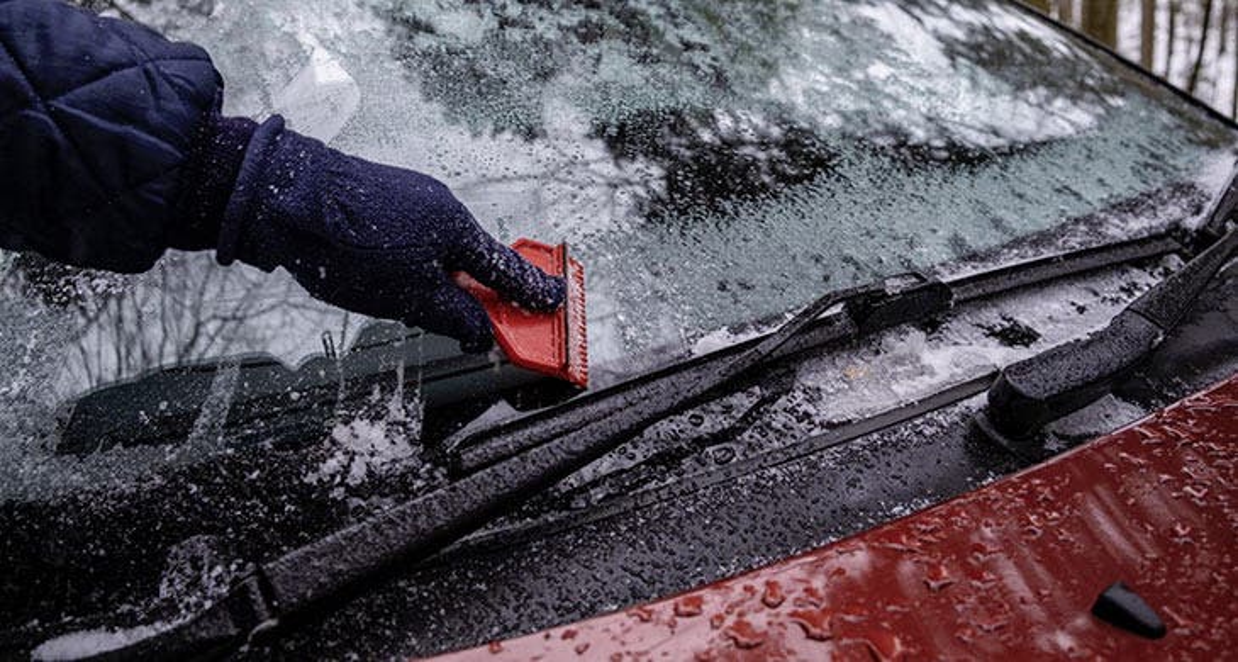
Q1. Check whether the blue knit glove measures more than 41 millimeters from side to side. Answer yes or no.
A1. Yes

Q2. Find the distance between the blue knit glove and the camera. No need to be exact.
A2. 564 millimeters

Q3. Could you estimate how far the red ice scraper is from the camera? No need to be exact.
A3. 589 millimeters

